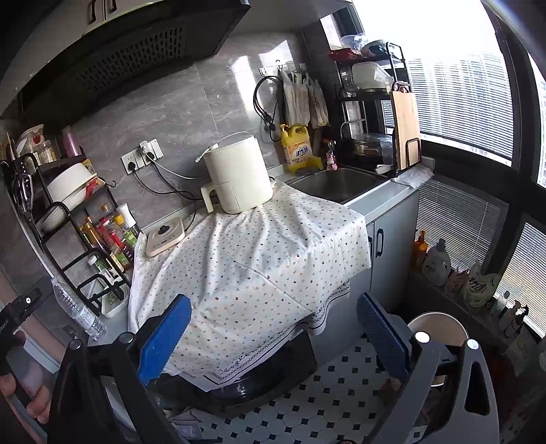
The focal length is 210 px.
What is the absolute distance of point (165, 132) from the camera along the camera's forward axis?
2.392 feet

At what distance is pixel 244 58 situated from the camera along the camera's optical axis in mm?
713

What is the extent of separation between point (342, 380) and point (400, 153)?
1163 mm

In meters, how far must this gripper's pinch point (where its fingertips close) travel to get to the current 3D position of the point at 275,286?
0.380

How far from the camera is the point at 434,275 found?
817 mm

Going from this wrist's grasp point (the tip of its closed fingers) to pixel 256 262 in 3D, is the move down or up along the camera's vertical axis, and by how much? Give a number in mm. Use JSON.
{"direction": "down", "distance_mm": 35}

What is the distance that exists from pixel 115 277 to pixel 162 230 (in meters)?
0.287

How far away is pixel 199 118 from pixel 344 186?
73.1 centimetres

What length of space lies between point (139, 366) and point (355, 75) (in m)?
0.966

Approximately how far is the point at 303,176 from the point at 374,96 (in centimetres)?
49.7

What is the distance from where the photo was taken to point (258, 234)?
0.630 meters

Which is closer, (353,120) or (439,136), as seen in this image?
(439,136)

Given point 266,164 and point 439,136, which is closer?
point 439,136

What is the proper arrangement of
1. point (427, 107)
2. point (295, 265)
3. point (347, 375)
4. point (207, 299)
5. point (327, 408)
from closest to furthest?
1. point (207, 299)
2. point (295, 265)
3. point (427, 107)
4. point (327, 408)
5. point (347, 375)

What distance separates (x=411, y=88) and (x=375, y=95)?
18.2 cm

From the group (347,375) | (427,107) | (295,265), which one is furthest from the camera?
(347,375)

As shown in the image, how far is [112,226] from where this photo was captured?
626 millimetres

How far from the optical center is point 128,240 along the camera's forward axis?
689mm

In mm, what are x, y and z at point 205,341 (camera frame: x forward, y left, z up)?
(463, 170, -271)

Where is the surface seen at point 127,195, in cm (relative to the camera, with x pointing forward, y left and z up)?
(75.6, 64.0, 17.2)

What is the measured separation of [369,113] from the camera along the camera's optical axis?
2.849 ft

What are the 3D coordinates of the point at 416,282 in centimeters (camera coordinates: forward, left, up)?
(92.9, -78.8, -26.4)

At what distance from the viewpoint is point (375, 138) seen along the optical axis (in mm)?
789

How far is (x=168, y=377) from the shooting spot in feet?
1.589

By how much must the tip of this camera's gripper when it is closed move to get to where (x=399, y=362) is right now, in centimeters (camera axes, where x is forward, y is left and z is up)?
(-7.0, -4.8, -1.3)

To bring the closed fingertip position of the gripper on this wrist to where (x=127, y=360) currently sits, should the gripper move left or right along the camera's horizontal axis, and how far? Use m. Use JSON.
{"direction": "left", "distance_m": 0.054}

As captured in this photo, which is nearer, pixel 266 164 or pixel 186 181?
pixel 186 181
